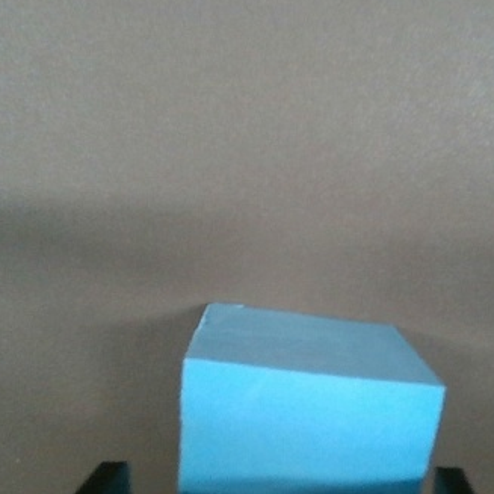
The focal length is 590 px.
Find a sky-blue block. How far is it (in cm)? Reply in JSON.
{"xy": [308, 414], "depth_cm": 13.5}
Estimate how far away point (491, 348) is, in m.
0.191
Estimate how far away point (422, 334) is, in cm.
19.0
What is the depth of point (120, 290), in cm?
17.6
